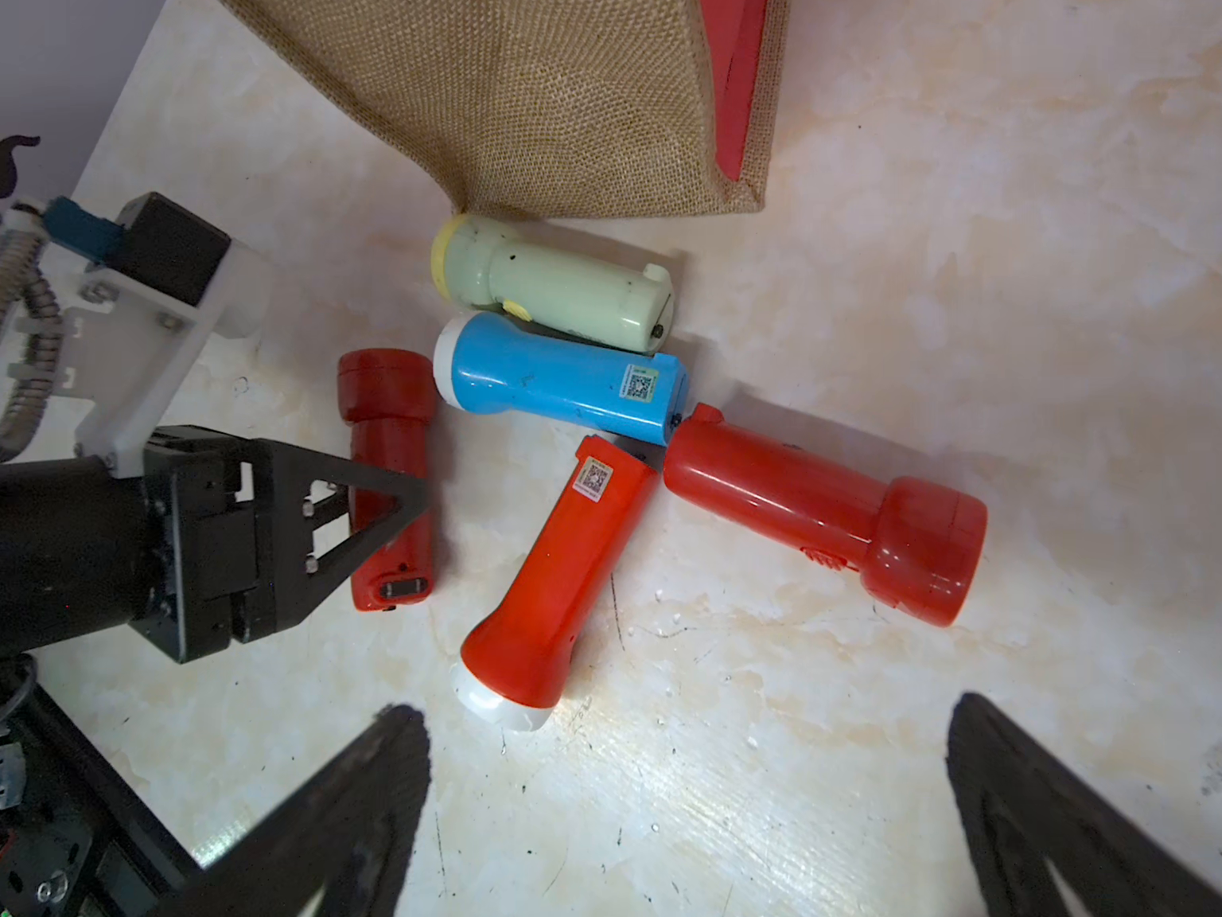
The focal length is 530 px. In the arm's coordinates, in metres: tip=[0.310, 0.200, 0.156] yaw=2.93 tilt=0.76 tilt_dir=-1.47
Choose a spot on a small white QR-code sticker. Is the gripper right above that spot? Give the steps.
Small white QR-code sticker: at (597, 478)
Spot straight below the gripper: (785, 643)
Offset right in the image ≈ -0.076 m
Offset up in the image ≈ 0.064 m
Image right, in the arm's axes = (cos(yaw), sin(yaw)) = (cos(2.93), sin(2.93)) = (-0.978, 0.210)
Image up, in the arm's axes = (-sin(yaw), cos(yaw)) = (-0.210, -0.978)
Move = offset right × image right + offset up × image up = -0.076 × (-0.978, 0.210) + 0.064 × (-0.210, -0.978) = (0.061, -0.079) m
New position = tip + move = (0.310, 0.200) + (0.061, -0.079) = (0.371, 0.121) m
Length of the move = √(0.061² + (-0.079)²) = 0.100 m
Lined up (within 0.02 m)? 0.100 ≥ 0.02, so no
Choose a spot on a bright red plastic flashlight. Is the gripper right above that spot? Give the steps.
Bright red plastic flashlight: at (819, 506)
Spot straight below the gripper: (785, 643)
Offset right in the image ≈ 0.019 m
Offset up in the image ≈ 0.050 m
Image right, in the arm's axes = (cos(yaw), sin(yaw)) = (cos(2.93), sin(2.93)) = (-0.978, 0.210)
Image up, in the arm's axes = (-sin(yaw), cos(yaw)) = (-0.210, -0.978)
Move = offset right × image right + offset up × image up = 0.019 × (-0.978, 0.210) + 0.050 × (-0.210, -0.978) = (-0.029, -0.045) m
New position = tip + move = (0.310, 0.200) + (-0.029, -0.045) = (0.281, 0.155) m
Length of the move = √((-0.029)² + (-0.045)²) = 0.054 m
Lined up (within 0.02 m)? 0.054 ≥ 0.02, so no
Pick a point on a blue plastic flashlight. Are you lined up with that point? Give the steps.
Blue plastic flashlight: at (554, 382)
Spot straight below the gripper: (785, 643)
Offset right in the image ≈ -0.096 m
Offset up in the image ≈ 0.106 m
Image right, in the arm's axes = (cos(yaw), sin(yaw)) = (cos(2.93), sin(2.93)) = (-0.978, 0.210)
Image up, in the arm's axes = (-sin(yaw), cos(yaw)) = (-0.210, -0.978)
Move = offset right × image right + offset up × image up = -0.096 × (-0.978, 0.210) + 0.106 × (-0.210, -0.978) = (0.072, -0.124) m
New position = tip + move = (0.310, 0.200) + (0.072, -0.124) = (0.382, 0.076) m
Length of the move = √(0.072² + (-0.124)²) = 0.143 m
Lined up (within 0.02 m)? 0.143 ≥ 0.02, so no
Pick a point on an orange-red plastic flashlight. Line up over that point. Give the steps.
Orange-red plastic flashlight: at (554, 573)
Spot straight below the gripper: (785, 643)
Offset right in the image ≈ -0.094 m
Offset up in the image ≈ 0.027 m
Image right, in the arm's axes = (cos(yaw), sin(yaw)) = (cos(2.93), sin(2.93)) = (-0.978, 0.210)
Image up, in the arm's axes = (-sin(yaw), cos(yaw)) = (-0.210, -0.978)
Move = offset right × image right + offset up × image up = -0.094 × (-0.978, 0.210) + 0.027 × (-0.210, -0.978) = (0.086, -0.046) m
New position = tip + move = (0.310, 0.200) + (0.086, -0.046) = (0.396, 0.154) m
Length of the move = √(0.086² + (-0.046)²) = 0.098 m
Lined up before the move (within 0.02 m)? 0.098 ≥ 0.02, so no
